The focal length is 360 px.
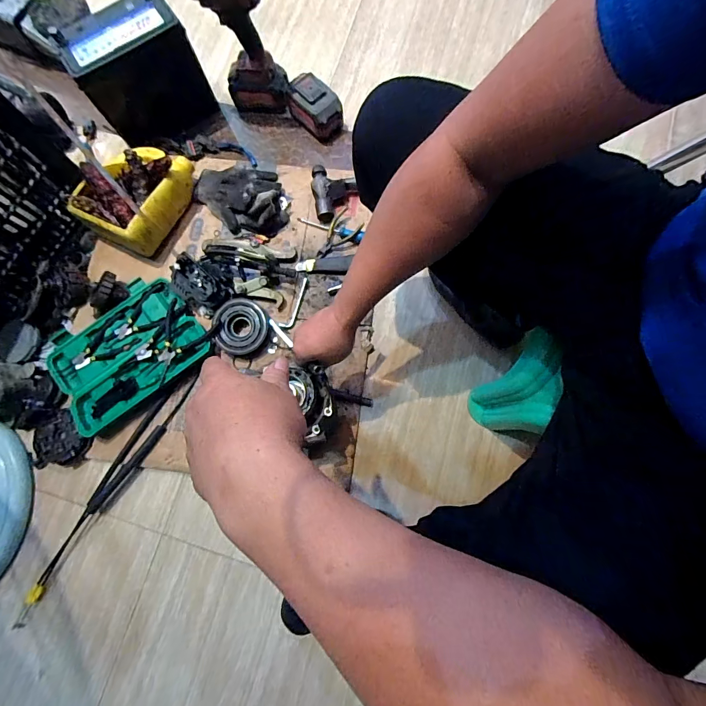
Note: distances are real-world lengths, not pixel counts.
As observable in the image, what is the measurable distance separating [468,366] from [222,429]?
0.617 meters

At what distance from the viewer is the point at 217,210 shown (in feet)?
2.661

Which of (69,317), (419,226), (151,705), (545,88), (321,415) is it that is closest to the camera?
(545,88)

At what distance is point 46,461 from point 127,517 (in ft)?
0.650

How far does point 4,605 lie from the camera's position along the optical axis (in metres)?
0.680

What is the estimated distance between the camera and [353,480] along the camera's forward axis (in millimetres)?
698

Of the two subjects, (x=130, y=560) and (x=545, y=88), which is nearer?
(x=545, y=88)

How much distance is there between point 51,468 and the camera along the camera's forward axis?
72.7 cm

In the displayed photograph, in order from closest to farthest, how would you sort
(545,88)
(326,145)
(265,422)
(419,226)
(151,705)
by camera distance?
(265,422)
(545,88)
(419,226)
(151,705)
(326,145)

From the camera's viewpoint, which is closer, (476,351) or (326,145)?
(476,351)

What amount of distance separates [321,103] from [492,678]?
3.148ft

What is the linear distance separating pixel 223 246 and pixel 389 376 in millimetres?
451

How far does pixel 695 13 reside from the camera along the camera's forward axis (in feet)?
0.537

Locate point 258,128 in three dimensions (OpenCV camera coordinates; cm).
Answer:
(-23.0, -54.8, 88.3)

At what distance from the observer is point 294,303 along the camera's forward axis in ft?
2.525

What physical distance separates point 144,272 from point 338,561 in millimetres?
820

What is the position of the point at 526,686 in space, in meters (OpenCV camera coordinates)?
(0.067, 0.129, 0.140)

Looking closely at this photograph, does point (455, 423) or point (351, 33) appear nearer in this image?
point (455, 423)

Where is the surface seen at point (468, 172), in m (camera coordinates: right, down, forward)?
(0.101, -0.159, 0.319)

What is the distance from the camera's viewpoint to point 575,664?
5.76 inches

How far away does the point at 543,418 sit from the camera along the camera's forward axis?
53.0 cm

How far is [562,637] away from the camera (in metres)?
0.153

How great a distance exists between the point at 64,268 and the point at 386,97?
0.751 metres
